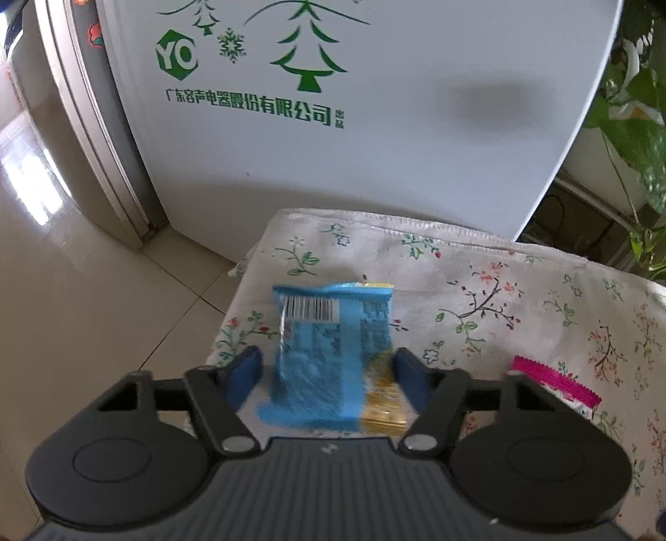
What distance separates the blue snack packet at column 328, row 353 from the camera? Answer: 13.8cm or so.
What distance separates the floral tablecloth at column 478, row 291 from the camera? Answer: 18.5cm or so.
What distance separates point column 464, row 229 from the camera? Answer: 21.4cm or so.
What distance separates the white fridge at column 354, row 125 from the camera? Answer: 20.1cm or so.
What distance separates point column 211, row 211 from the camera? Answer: 40.6cm or so.
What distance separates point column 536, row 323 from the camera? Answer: 17.2cm or so.
